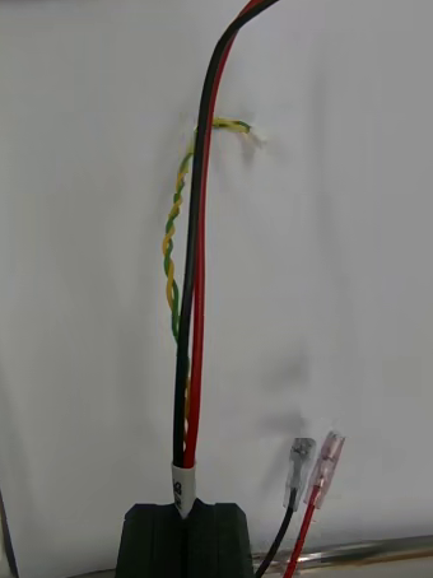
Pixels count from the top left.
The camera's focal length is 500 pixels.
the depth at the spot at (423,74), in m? 0.138
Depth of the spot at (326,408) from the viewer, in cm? 17.1
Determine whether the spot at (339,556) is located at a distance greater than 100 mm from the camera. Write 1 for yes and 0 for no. 1
